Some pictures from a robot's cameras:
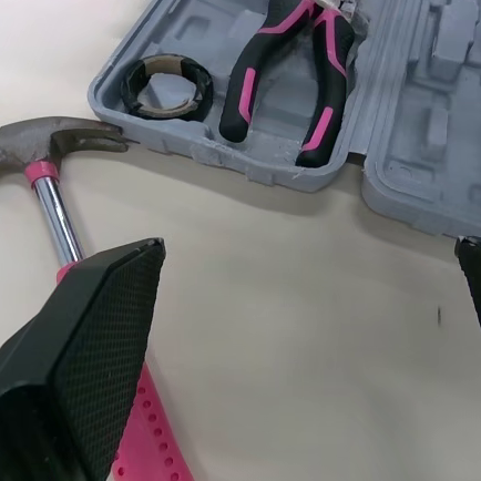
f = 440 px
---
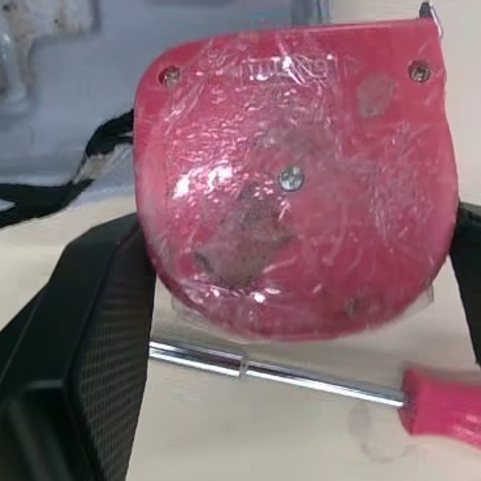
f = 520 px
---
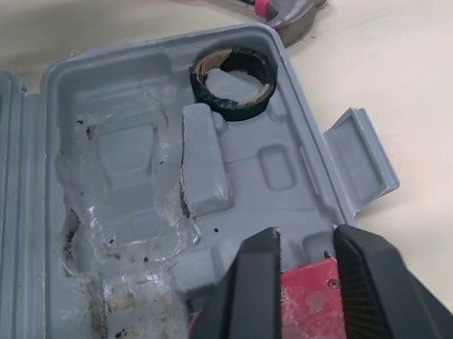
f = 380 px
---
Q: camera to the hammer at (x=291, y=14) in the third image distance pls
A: 0.216 meters
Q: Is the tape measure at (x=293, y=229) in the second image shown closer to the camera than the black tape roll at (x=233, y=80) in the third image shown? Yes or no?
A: yes
